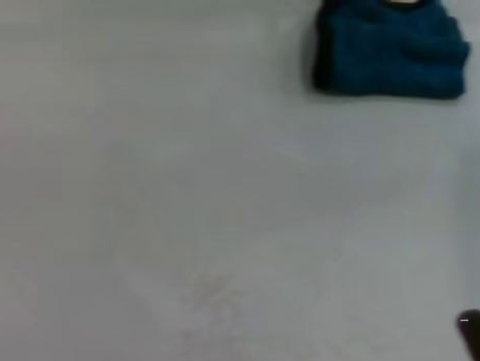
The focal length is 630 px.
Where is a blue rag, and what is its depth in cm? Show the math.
Pixel: (380, 46)
Edge pixels: (318, 45), (468, 50)
Span in the image = √((468 − 318)² + (50 − 45)²) = 150 px
True span ≈ 11.4 cm
Distance = focal length × true span ÷ span in the image = 630 × 11.4 ÷ 150 = 47.9 cm
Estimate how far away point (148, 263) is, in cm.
40.5
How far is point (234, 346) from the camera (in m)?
0.375
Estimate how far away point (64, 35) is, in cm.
52.0
